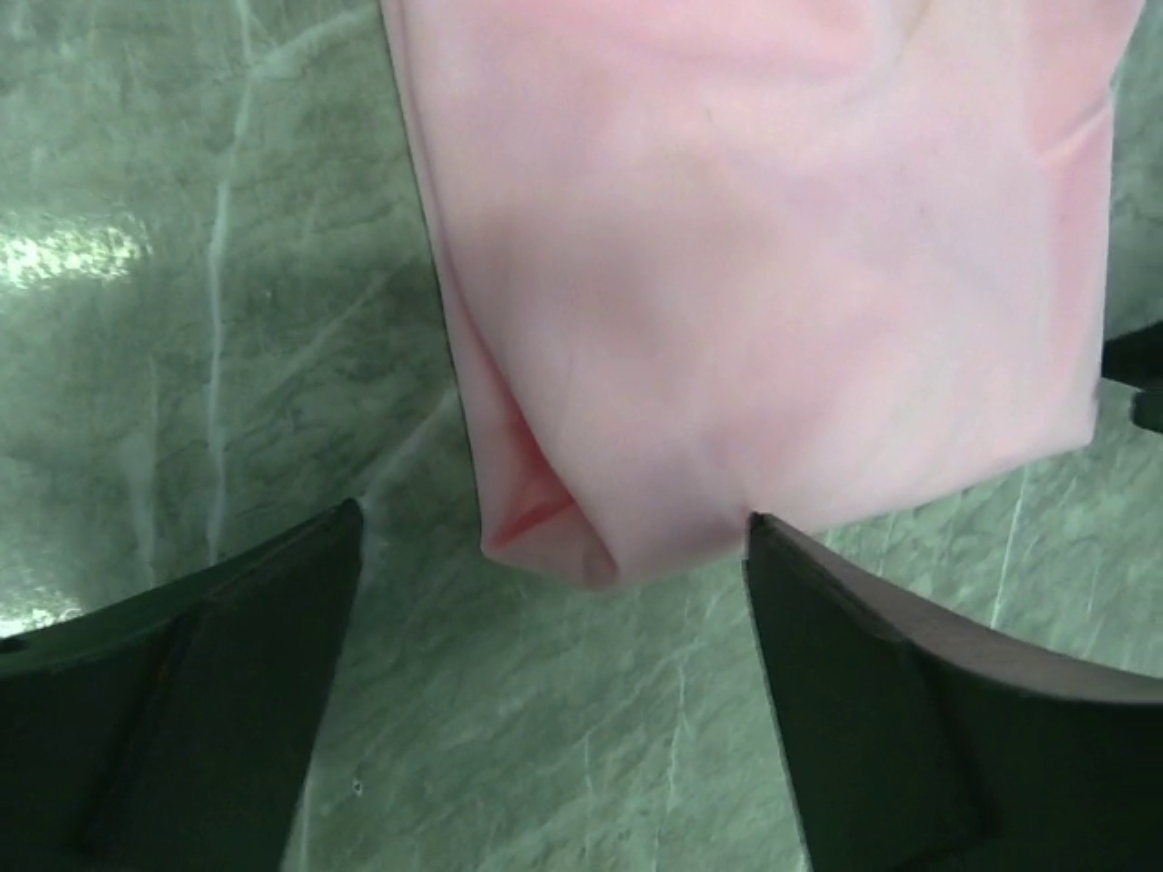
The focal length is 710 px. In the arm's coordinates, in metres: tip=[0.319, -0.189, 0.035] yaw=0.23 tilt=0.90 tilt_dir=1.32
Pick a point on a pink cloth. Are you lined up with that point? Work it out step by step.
Pink cloth: at (773, 249)
Going straight down, the gripper lands at: (515, 508)
Offset right in the picture ≈ 0.059 m
Offset up in the picture ≈ 0.061 m
Picture right, in the arm's axes = (cos(yaw), sin(yaw)) = (cos(0.23), sin(0.23)) = (0.974, 0.228)
Picture up, in the arm's axes = (-sin(yaw), cos(yaw)) = (-0.228, 0.974)
Move = offset right × picture right + offset up × picture up = 0.059 × (0.974, 0.228) + 0.061 × (-0.228, 0.974) = (0.044, 0.073) m
Target = tip + move = (0.319, -0.189) + (0.044, 0.073) = (0.363, -0.116) m
Distance to move = √(0.044² + 0.073²) = 0.085 m
Lined up (within 0.02 m)? 0.085 ≥ 0.02, so no
